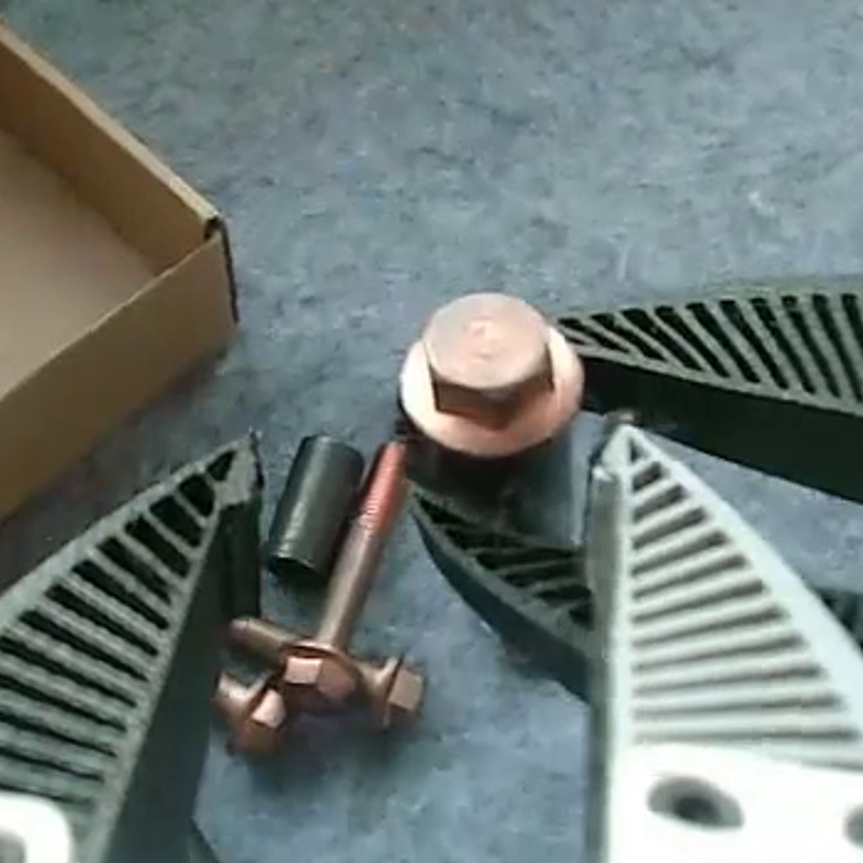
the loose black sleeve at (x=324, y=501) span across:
17 mm
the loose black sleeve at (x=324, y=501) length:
37 mm
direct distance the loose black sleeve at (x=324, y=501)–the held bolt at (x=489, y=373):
158 mm
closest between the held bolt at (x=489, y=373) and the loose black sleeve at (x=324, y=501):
the held bolt
